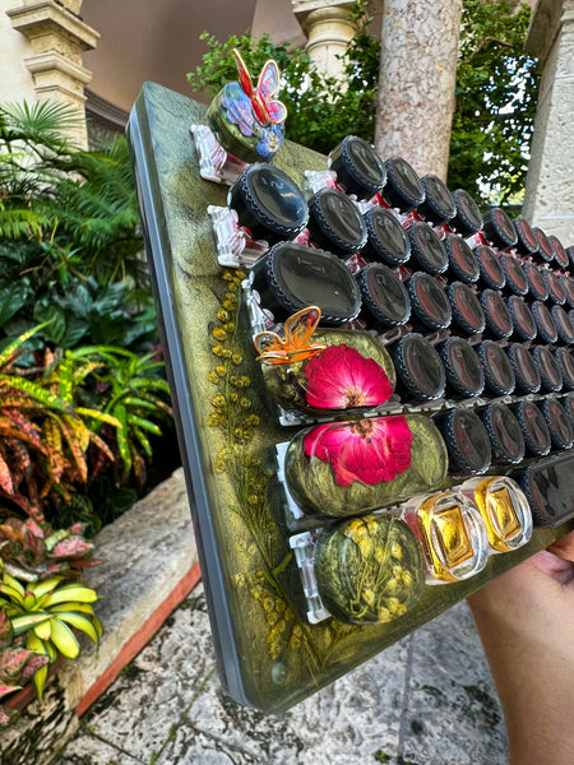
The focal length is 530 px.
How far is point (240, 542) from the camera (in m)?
0.099
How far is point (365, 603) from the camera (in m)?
0.094
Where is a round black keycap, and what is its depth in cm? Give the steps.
Position in the image: (268, 203)
Edges: (241, 174), (297, 233)
Apparent span = sqrt((297 - 241)^2 + (233 - 174)^2) = 81 px
Physical span ≈ 1.7 cm
Distance = focal length * physical span / apparent span = 530 * 1.7 / 81 = 11.1 cm
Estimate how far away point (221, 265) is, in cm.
11.5
